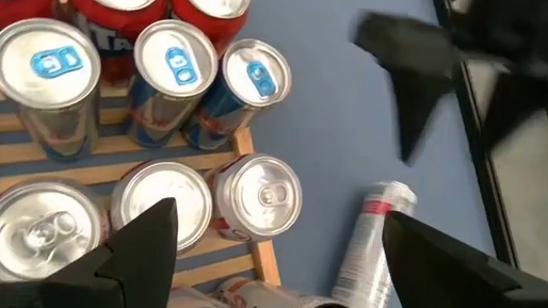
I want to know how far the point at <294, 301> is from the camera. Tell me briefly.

Relative to the camera, the point at <294, 301> sits at a depth of 22.0 cm.

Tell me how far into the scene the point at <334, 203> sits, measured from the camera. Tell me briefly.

Along the camera's viewing axis, the point at <334, 203> is 43.7 cm out.

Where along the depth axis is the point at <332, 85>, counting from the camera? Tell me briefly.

The range from the camera to the point at <332, 85> is 47.8 cm.

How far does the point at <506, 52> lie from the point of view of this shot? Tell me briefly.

The point at <506, 52> lies at roughly 23.7 cm from the camera.

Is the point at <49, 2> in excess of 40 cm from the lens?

no

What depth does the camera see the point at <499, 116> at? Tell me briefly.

From the lens, the point at <499, 116> is about 27.6 cm away.

